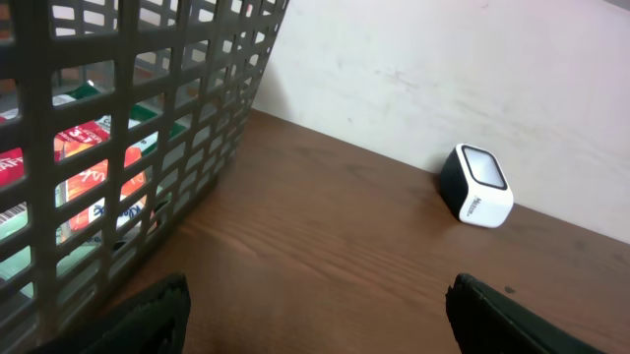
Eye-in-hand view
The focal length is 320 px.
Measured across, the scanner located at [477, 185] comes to 12.6 cm.
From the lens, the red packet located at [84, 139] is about 28.3 cm away.
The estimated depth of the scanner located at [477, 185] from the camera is 49.0 cm.
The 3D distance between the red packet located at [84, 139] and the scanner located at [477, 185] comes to 50.2 cm.
